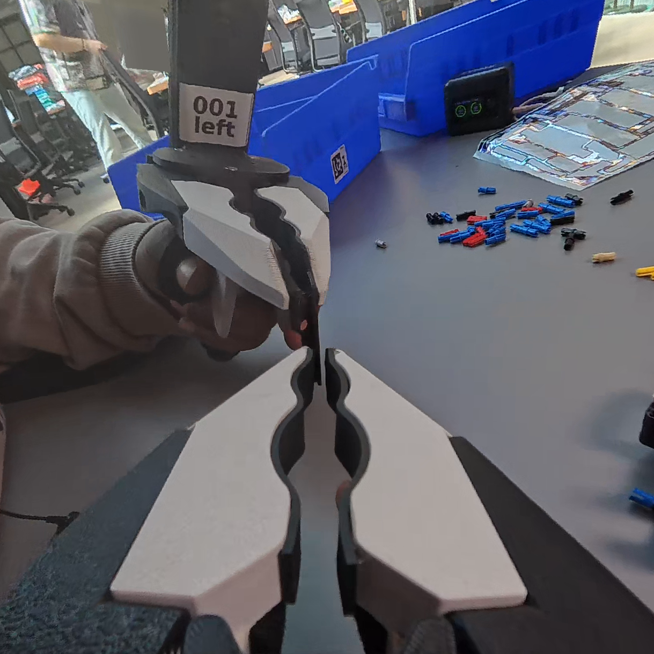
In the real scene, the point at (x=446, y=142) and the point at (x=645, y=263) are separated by 36.1 cm, point to point.
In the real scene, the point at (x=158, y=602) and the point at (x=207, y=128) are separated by 25.5 cm, point to point.
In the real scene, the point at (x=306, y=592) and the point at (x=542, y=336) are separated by 18.5 cm, point to point.
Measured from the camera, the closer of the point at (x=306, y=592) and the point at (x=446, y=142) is the point at (x=306, y=592).
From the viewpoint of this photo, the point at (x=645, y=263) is 27.4 cm away.
